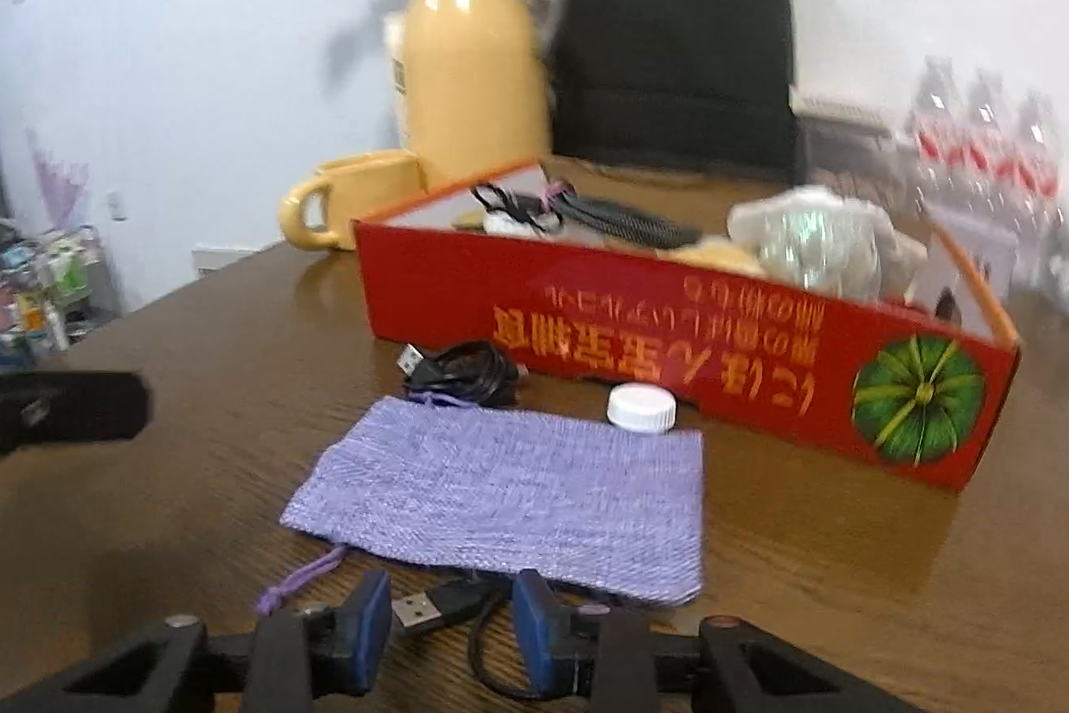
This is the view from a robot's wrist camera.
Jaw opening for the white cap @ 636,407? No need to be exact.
Approx. 29mm.
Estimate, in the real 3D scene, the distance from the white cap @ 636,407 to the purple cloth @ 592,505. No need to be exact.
Approx. 59mm.
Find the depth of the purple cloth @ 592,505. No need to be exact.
Approx. 198mm.
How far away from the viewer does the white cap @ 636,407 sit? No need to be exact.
Approx. 237mm.
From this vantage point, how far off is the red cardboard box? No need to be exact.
Approx. 186mm.
